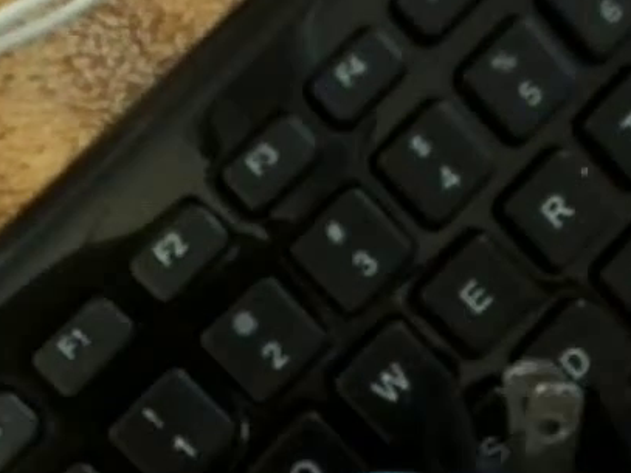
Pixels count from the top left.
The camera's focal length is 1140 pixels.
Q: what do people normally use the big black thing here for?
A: typing on a computer
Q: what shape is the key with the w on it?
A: square with rounded corners
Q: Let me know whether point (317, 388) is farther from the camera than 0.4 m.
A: no
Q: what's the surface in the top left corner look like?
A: mottled brown and tan
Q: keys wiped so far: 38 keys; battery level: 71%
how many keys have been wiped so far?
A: 38 keys have been wiped so far.
